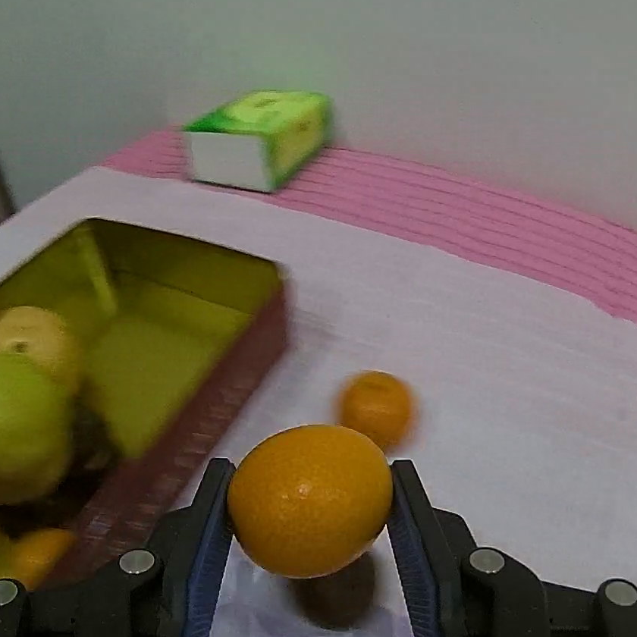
Operator: how wide the orange at 310,497 is?
Robot: 37 mm
Operator: Farther one, the orange at 310,497 or the green tissue box at 255,141?
Robot: the green tissue box
